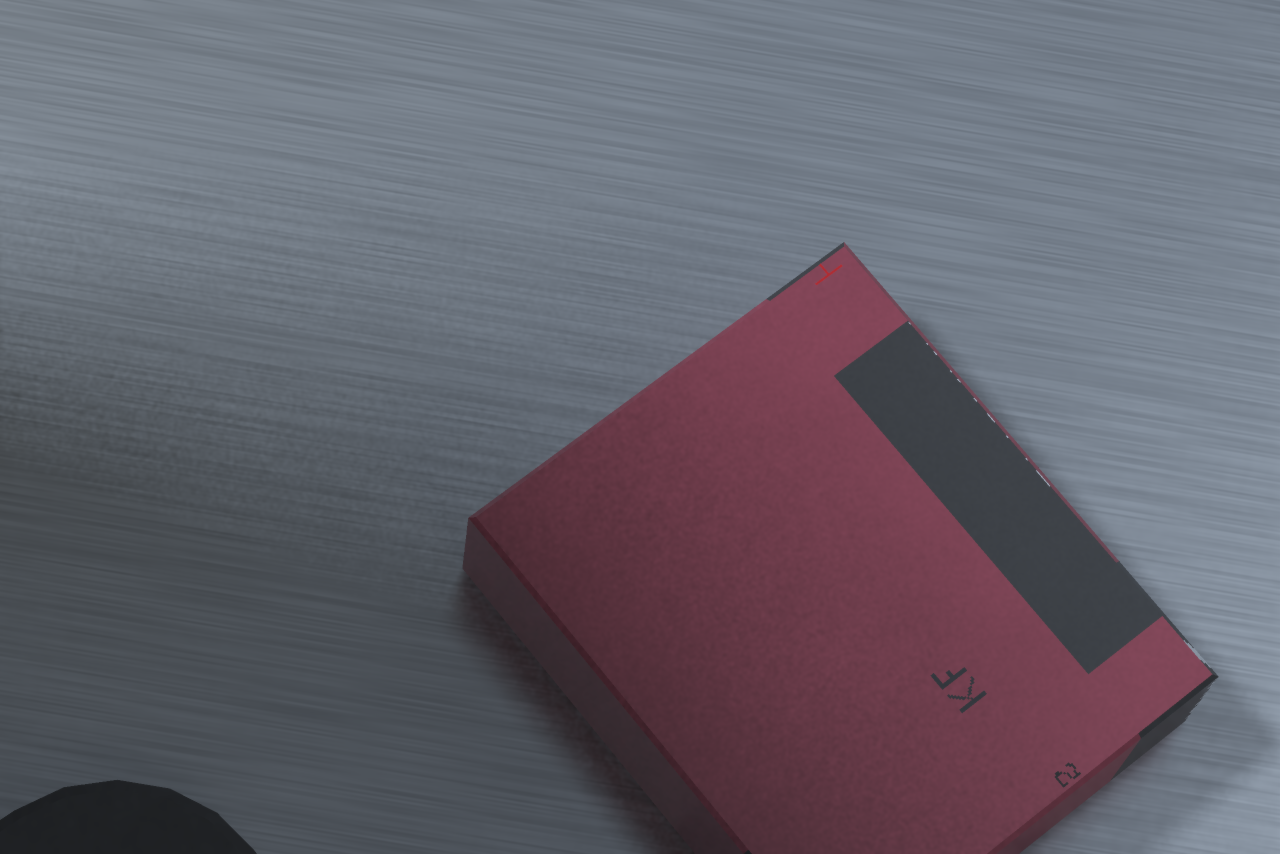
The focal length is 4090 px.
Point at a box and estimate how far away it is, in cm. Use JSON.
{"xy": [832, 596], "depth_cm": 61.0}
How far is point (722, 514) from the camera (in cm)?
61.3
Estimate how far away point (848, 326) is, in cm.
62.5
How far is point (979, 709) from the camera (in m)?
0.606
